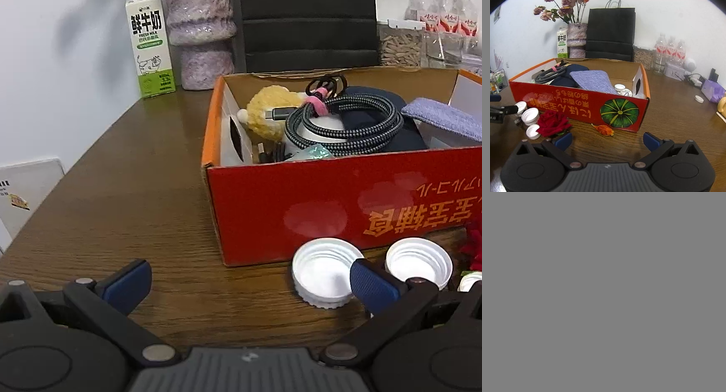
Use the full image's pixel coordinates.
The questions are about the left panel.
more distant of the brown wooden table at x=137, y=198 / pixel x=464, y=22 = Pixel x=464, y=22.
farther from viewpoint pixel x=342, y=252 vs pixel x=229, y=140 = Pixel x=229, y=140.
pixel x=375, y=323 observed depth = 0.070 meters.
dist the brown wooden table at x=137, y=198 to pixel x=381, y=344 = 0.258 meters.
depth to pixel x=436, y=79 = 0.339 meters.
